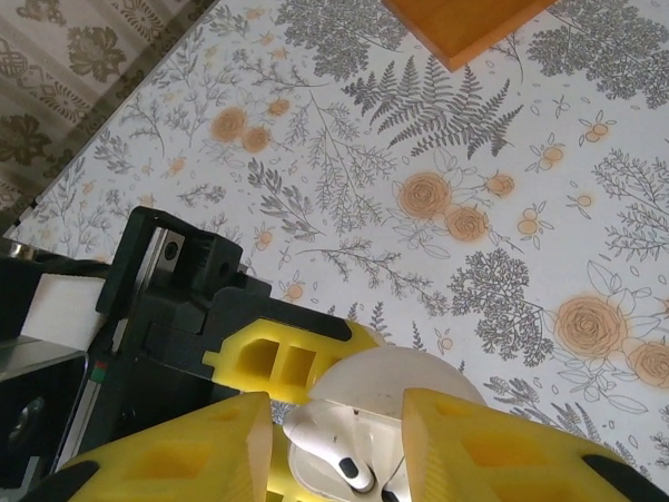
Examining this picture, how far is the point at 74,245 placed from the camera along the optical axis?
1.493ft

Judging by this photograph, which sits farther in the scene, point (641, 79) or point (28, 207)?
point (28, 207)

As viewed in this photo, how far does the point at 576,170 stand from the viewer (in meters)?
0.316

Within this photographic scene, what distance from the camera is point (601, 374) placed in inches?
10.71

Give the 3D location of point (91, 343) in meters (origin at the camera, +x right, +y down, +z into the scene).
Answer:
(-0.071, 0.027, 0.126)

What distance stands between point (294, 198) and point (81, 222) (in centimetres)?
24.9

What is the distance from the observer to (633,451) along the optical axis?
255mm

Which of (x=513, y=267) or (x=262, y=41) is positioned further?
(x=262, y=41)

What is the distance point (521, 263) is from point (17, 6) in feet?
1.803

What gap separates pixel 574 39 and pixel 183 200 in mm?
373

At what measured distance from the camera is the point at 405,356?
11.4cm

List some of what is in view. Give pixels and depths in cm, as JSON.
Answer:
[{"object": "wireless earbuds", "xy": [328, 449], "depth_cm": 10.3}]

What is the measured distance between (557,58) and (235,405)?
1.245 ft

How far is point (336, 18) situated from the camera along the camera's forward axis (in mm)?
438

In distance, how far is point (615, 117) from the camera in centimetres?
31.8

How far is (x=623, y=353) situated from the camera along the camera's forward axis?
272mm

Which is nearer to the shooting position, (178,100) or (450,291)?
(450,291)

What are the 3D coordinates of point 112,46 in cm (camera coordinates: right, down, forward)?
(-27.5, -25.4, 52.8)
